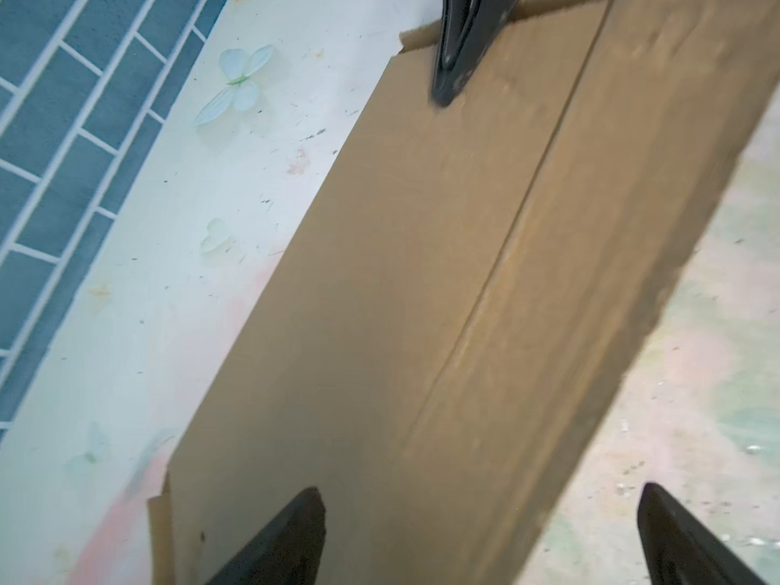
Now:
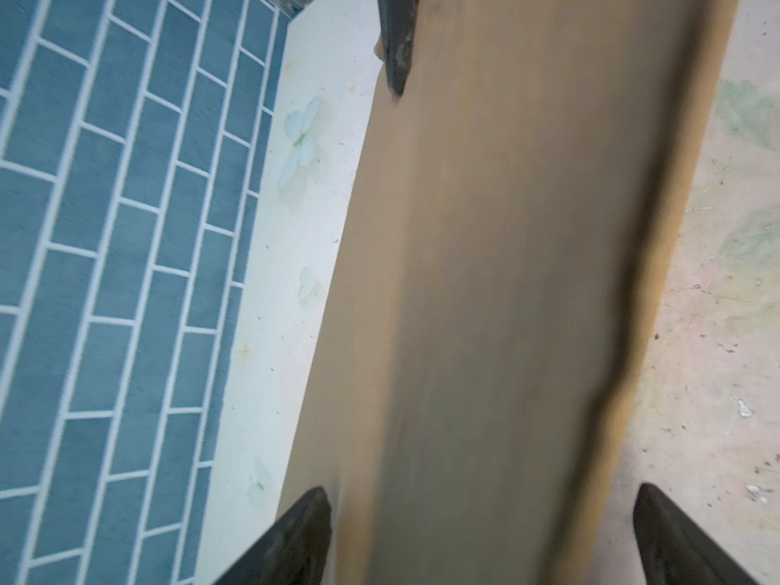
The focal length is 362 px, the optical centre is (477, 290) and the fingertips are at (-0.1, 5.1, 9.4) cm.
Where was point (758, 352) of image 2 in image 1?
[640, 384]
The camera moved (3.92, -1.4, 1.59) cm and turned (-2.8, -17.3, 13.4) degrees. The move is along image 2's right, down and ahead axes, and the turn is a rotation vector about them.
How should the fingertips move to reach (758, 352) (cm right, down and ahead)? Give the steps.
Match in image 1: (640, 384)
Lens distortion: small
With the camera's turn undone = (640, 384) rotated by (2.8, 17.3, -13.4) degrees = (815, 321)
Parallax in x = 815 − 758 = 57 px
Pixels from centre = 815 − 477 = 338 px
Depth = (focal length × move right − pixels from centre × move ahead) / parallax = (362 × 3.92 − 338 × 1.59) / 57 = (1419.04 − 537.42) / 57 = 881.62 / 57 = 15.5 cm
Right of the camera ≈ 12.1 cm
Down from the camera ≈ 2.4 cm
From the fingertips = (right, down, depth) − fingertips = (12.1, 2.4, 15.5) − (-0.1, 5.1, 9.4) = (12.2, -2.7, 6.1) cm
Is that point where the fingertips would close? no
